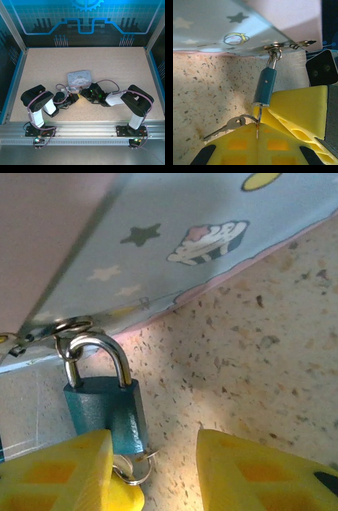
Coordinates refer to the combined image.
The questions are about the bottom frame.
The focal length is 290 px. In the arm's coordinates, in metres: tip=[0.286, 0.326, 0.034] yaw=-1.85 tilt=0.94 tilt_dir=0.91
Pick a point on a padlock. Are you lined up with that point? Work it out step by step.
Padlock: pixel (106, 407)
Where the gripper would land if lowered vertically: (154, 444)
Error right in the picture ≈ -0.009 m
Error up in the picture ≈ 0.013 m
Picture right, in the arm's axes = (cos(yaw), sin(yaw)) = (cos(-1.85), sin(-1.85)) = (-0.276, -0.961)
Picture up, in the arm's axes = (-sin(yaw), cos(yaw)) = (0.961, -0.276)
Move = error right × picture right + error up × picture up = -0.009 × (-0.276, -0.961) + 0.013 × (0.961, -0.276) = (0.015, 0.005) m
Goal = tip + move = (0.286, 0.326) + (0.015, 0.005) = (0.301, 0.331) m
Distance to move = √(0.015² + 0.005²) = 0.016 m
Lined up (within 0.02 m)? 0.016 < 0.02, so yes
